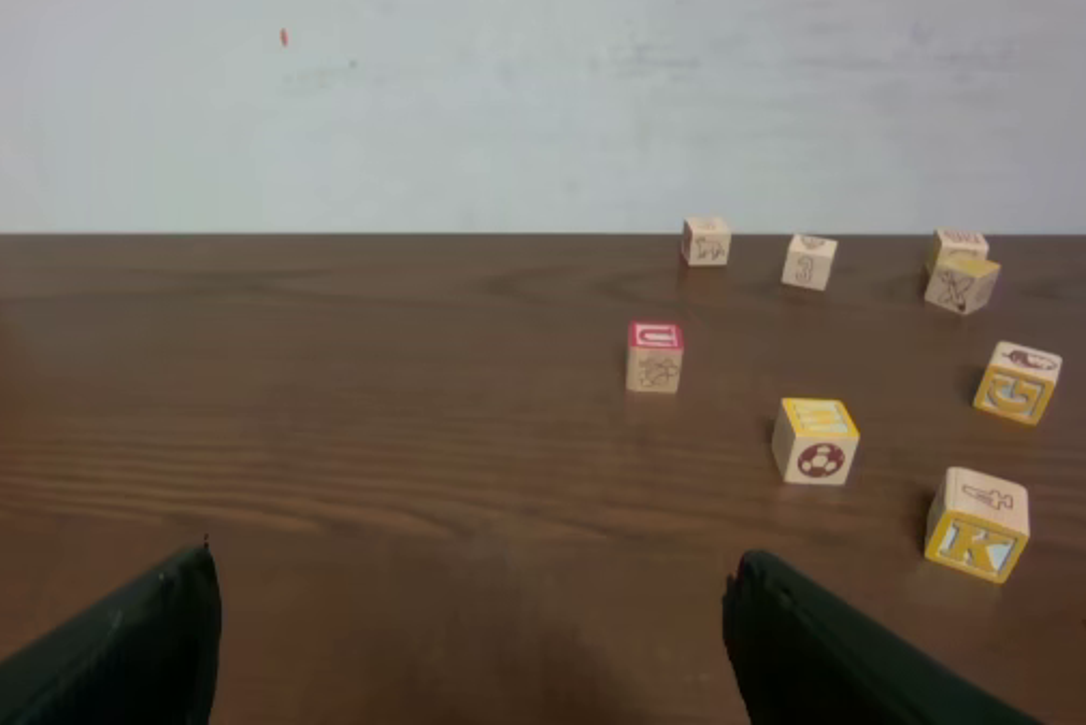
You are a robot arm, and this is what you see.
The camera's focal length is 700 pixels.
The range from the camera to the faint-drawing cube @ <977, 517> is 11 in.
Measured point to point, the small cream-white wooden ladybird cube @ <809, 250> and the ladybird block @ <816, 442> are 8 in apart.
